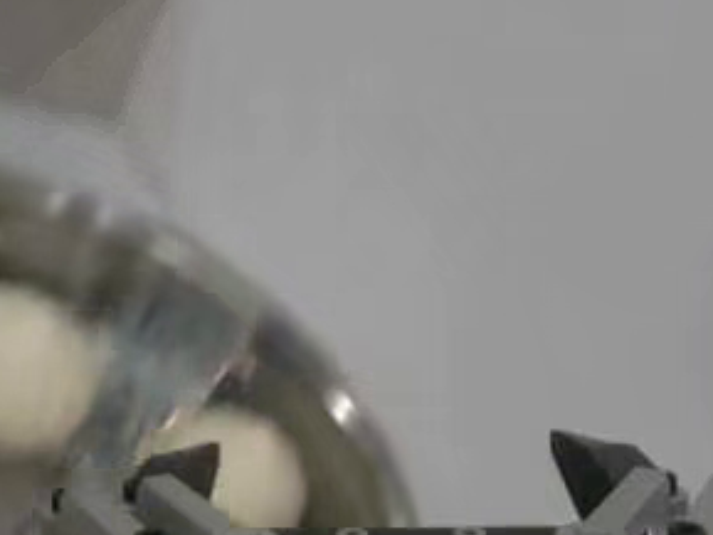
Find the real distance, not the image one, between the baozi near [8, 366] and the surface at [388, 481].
0.171 metres.
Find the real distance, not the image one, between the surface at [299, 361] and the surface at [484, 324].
0.246 metres.
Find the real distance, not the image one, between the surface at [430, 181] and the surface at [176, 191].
0.335 metres.
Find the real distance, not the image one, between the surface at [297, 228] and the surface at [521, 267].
0.234 metres.
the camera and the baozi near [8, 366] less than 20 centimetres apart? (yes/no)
No.
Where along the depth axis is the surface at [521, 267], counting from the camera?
0.589 metres.
